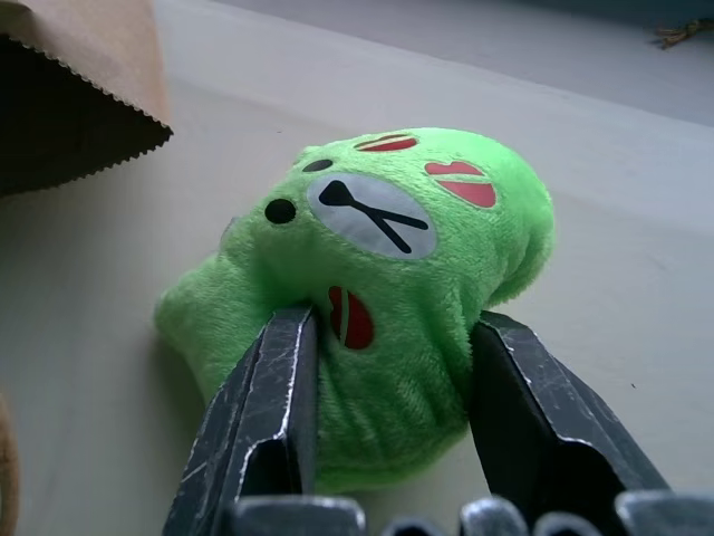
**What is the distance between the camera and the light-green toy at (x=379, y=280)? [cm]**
8.3cm.

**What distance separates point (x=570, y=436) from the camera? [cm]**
About 6.0cm.

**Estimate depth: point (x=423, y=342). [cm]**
It's 8.2cm away.

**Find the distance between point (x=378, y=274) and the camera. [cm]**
Somewhere near 8.2cm.

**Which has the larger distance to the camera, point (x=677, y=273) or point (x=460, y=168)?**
I think point (x=677, y=273).

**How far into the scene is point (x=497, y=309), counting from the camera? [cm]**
12.5cm from the camera.

